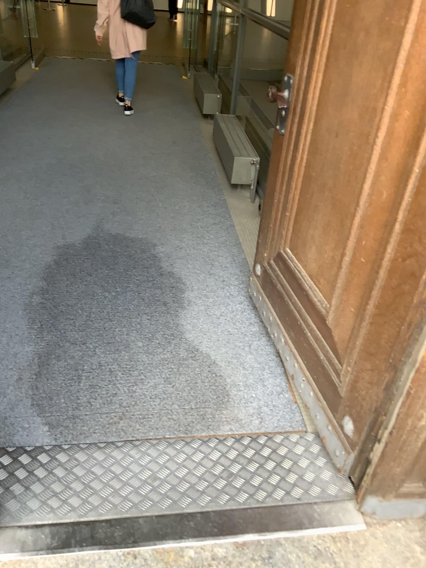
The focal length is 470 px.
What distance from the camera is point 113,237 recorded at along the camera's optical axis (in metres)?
2.94

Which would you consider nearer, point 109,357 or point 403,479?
point 403,479

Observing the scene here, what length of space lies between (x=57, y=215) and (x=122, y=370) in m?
1.53

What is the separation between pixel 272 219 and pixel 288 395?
75cm

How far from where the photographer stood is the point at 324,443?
1.69m

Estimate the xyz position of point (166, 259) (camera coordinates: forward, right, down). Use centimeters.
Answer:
(278, -28, -13)

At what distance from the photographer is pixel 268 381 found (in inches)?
79.2

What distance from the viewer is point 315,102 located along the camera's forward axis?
1597 mm

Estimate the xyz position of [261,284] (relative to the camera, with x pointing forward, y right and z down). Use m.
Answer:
(2.26, 0.23, 0.01)

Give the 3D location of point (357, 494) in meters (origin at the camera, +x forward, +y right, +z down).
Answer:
(1.49, 0.45, 0.67)

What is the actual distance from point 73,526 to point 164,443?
0.42 m

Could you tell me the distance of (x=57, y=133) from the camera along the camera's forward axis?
14.8ft

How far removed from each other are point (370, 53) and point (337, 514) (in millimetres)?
1365

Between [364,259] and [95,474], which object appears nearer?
[364,259]

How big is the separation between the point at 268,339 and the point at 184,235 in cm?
110

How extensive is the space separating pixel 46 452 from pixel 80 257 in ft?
4.35

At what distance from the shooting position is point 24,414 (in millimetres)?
1764

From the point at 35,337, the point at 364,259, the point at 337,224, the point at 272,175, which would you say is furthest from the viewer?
the point at 35,337

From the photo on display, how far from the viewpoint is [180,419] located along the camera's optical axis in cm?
181

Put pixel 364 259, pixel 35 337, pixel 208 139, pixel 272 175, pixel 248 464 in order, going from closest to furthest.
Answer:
1. pixel 364 259
2. pixel 248 464
3. pixel 272 175
4. pixel 35 337
5. pixel 208 139

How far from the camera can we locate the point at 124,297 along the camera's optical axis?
8.00 feet

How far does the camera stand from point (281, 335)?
6.64ft

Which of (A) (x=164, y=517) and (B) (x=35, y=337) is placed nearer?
(A) (x=164, y=517)
